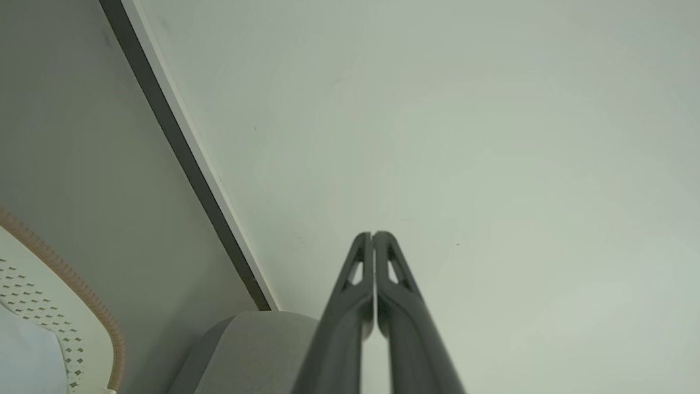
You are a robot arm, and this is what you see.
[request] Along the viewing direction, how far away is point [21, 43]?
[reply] 17.6in
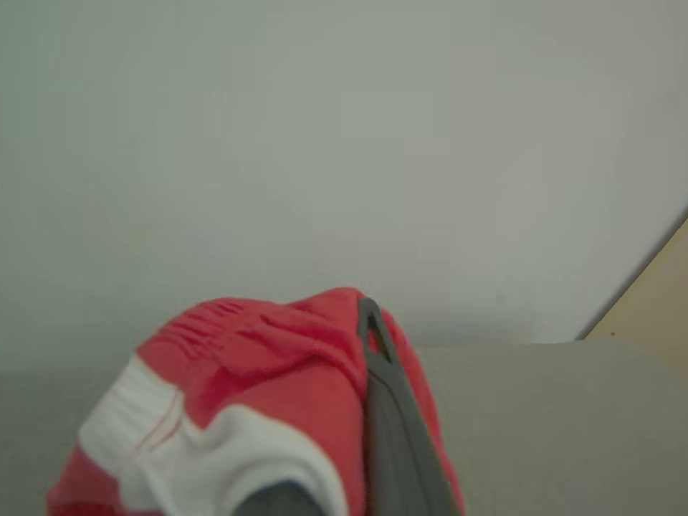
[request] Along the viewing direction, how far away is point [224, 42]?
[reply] 12.3in
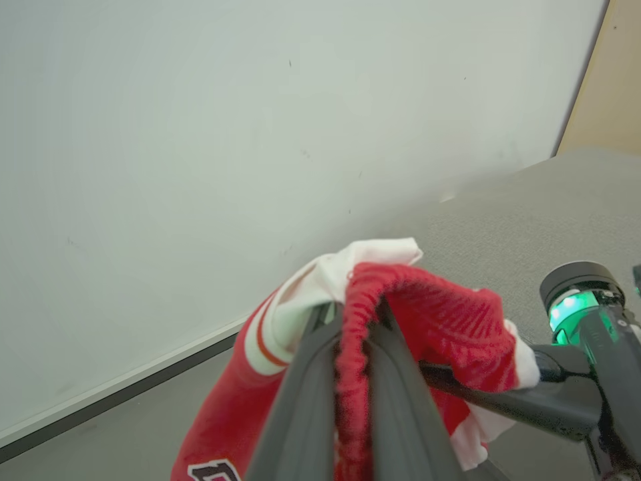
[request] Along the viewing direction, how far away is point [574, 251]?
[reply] 19.5in
